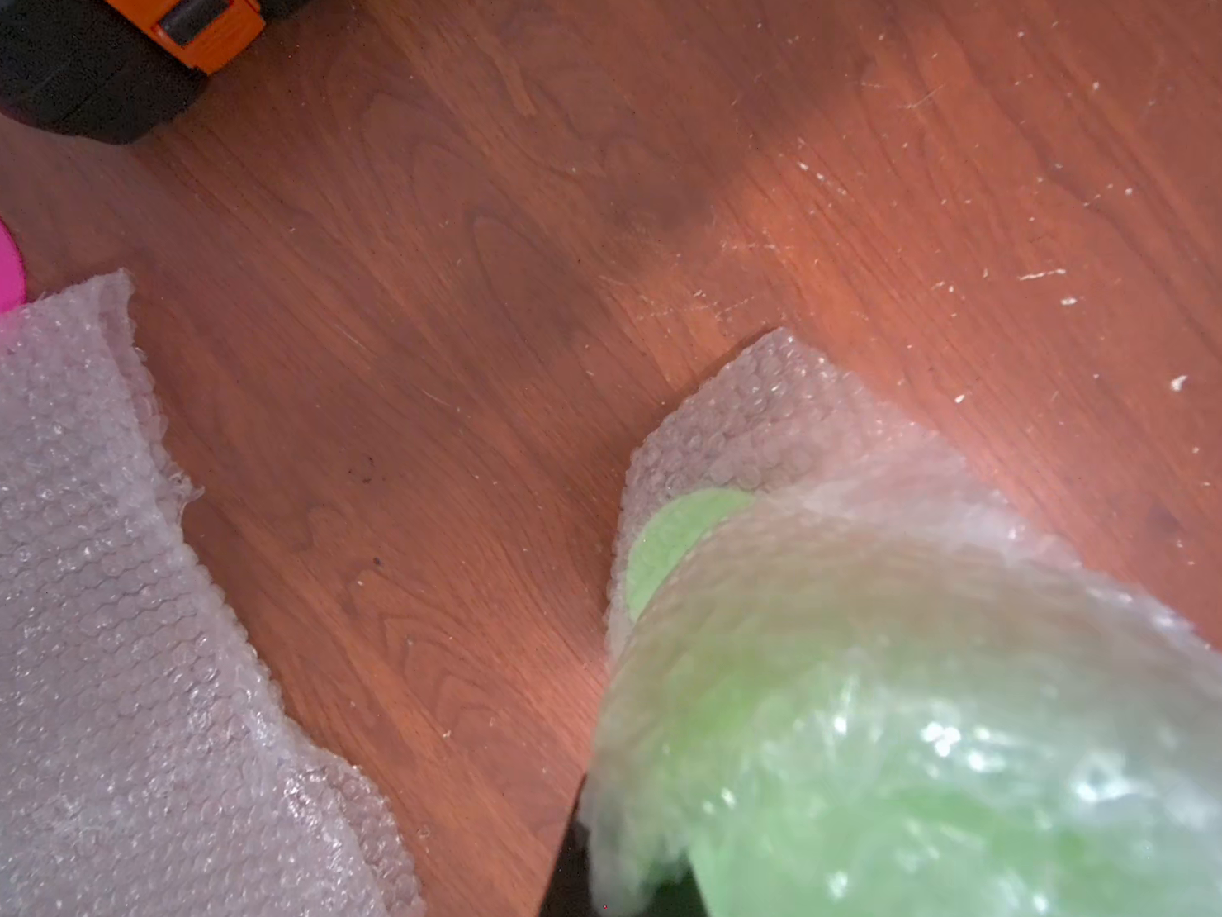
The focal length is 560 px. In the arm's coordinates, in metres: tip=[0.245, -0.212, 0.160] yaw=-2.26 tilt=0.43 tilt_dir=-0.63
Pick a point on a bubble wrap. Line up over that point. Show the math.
Bubble wrap: at (88, 788)
Going straight down, the gripper lands at: (636, 577)
Gap right in the image ≈ -0.247 m
Gap up in the image ≈ -0.088 m
Image right, in the arm's axes = (cos(yaw), sin(yaw)) = (cos(-2.26), sin(-2.26)) = (-0.636, -0.772)
Image up, in the arm's axes = (-sin(yaw), cos(yaw)) = (0.772, -0.636)
Move = gap right × image right + gap up × image up = -0.247 × (-0.636, -0.772) + (-0.088) × (0.772, -0.636) = (0.089, 0.247) m
Target = tip + move = (0.245, -0.212) + (0.089, 0.247) = (0.334, 0.035) m
Distance to move = √(0.089² + 0.247²) = 0.263 m
Lined up already (within 0.02 m)? 0.263 ≥ 0.02, so no
